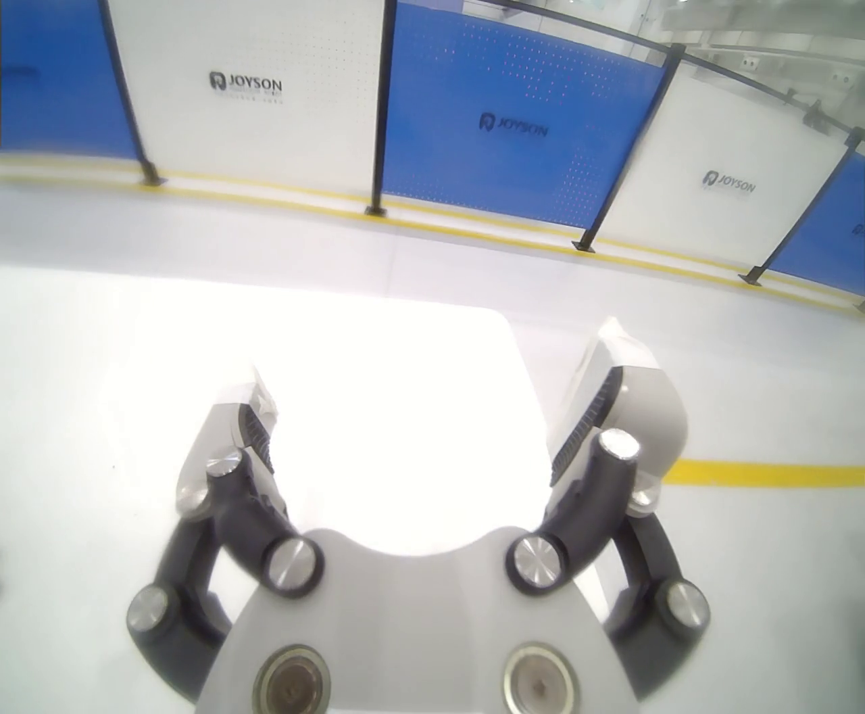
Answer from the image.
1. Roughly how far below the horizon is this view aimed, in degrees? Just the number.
46
